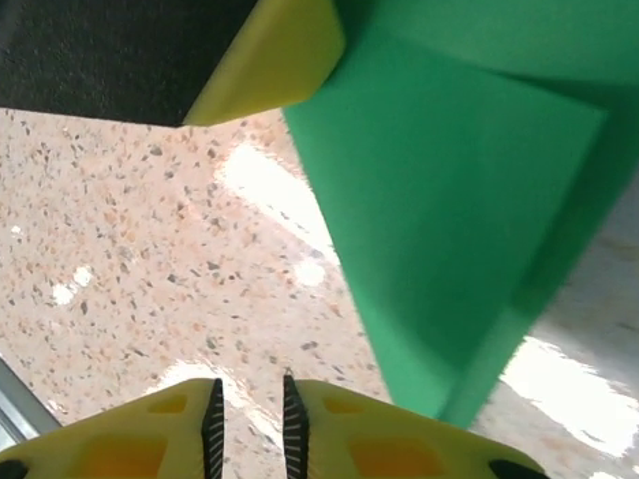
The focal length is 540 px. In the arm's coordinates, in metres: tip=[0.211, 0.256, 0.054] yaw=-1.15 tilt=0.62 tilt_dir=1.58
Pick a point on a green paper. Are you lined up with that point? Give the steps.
Green paper: pixel (443, 163)
Spot straight below the gripper: (359, 309)
Error right in the image ≈ 0.018 m
Error up in the image ≈ 0.038 m
Image right, in the arm's axes = (cos(yaw), sin(yaw)) = (cos(-1.15), sin(-1.15)) = (0.408, -0.913)
Image up, in the arm's axes = (-sin(yaw), cos(yaw)) = (0.913, 0.408)
Move = error right * image right + error up * image up = 0.018 * (0.408, -0.913) + 0.038 * (0.913, 0.408) = (0.042, -0.001) m
Target = tip + move = (0.211, 0.256) + (0.042, -0.001) = (0.253, 0.255) m
Length of the move = sqrt(0.042^2 + (-0.001)^2) = 0.042 m
Lined up (within 0.02 m)? 0.042 >= 0.02, so no
